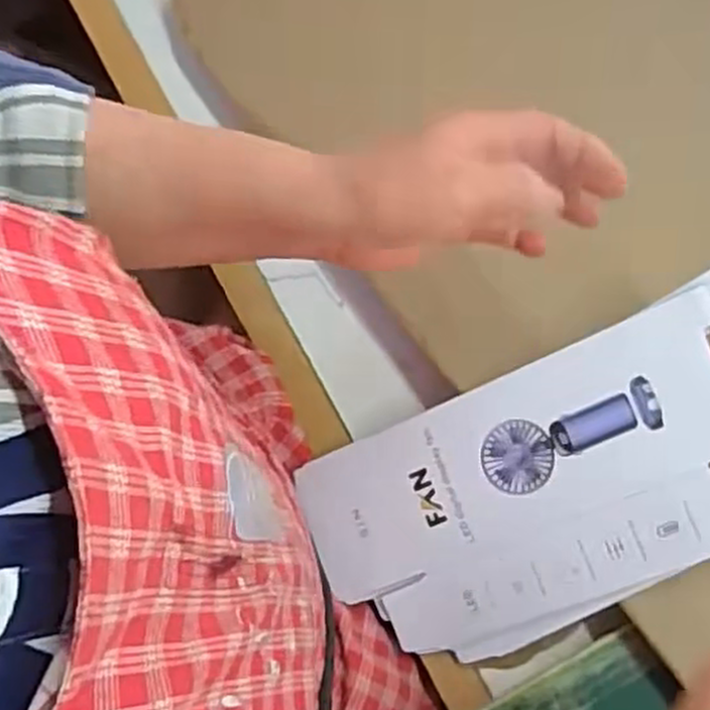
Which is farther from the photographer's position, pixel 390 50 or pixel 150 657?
pixel 390 50

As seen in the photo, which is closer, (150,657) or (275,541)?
(150,657)

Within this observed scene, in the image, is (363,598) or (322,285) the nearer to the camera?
(363,598)

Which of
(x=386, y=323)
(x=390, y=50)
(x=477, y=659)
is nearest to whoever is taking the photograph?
(x=477, y=659)

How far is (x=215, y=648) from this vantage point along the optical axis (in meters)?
0.286

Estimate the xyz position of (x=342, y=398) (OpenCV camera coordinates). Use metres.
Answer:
(-0.006, 0.035, 0.569)

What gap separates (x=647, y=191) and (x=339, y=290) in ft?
0.932

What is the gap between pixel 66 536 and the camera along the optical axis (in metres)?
0.242

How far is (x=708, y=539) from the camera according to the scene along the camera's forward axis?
0.421 m

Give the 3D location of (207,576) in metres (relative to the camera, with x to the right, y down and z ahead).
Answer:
(-0.055, 0.085, 0.300)

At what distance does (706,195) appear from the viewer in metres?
0.624

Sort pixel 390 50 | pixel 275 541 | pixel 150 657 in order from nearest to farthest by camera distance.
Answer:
pixel 150 657 < pixel 275 541 < pixel 390 50

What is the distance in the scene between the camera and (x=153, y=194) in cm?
37.4

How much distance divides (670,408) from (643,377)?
24 mm

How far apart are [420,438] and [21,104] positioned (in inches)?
10.60

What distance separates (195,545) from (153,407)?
0.052 metres

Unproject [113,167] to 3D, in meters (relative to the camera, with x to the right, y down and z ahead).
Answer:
(-0.101, -0.077, 0.373)

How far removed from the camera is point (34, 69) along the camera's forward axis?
380 millimetres

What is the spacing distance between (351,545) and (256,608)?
0.659 ft

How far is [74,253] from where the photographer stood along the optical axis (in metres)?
0.294

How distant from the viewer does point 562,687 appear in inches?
18.21

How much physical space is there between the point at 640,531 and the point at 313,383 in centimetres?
24.4

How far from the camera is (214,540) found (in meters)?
0.312
